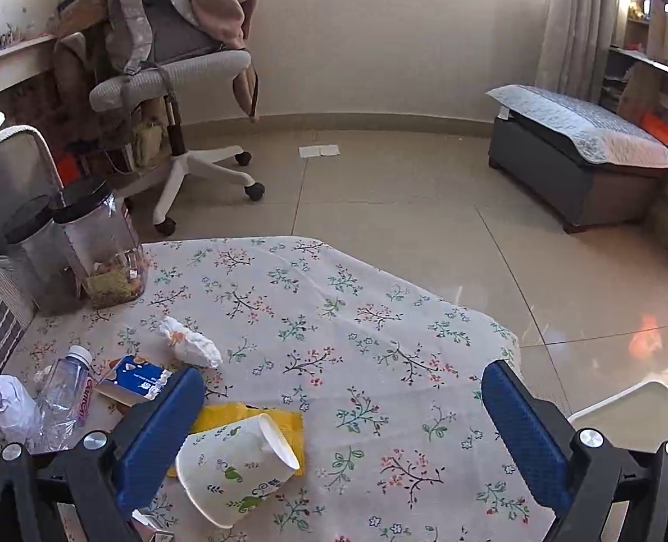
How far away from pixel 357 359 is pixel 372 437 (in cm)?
9.0

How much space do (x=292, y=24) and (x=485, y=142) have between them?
3.682 ft

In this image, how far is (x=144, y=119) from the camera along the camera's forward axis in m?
1.252

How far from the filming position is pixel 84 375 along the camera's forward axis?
290 millimetres

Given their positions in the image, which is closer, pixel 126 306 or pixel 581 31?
pixel 126 306

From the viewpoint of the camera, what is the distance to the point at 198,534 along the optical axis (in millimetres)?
208

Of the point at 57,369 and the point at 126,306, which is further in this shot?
the point at 126,306

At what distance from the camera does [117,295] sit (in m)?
0.405

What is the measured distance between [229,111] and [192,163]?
27.66 inches

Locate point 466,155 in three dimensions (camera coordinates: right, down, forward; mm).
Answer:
(591, -518, 1411)

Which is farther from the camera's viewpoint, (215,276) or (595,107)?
(595,107)

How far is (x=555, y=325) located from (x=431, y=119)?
129.1cm

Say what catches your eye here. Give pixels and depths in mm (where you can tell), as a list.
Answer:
- tipped white paper cup [235,473]: 204 mm
- blue carton [140,383]: 272 mm
- clear plastic bottle [67,389]
- crumpled white tissue [13,403]

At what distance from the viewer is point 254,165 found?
1.343 meters

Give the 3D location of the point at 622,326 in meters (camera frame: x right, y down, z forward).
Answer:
(0.747, 0.145, 0.658)

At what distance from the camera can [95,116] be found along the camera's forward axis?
0.941 meters

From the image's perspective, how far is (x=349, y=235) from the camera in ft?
3.159

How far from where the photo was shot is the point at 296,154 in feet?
4.640
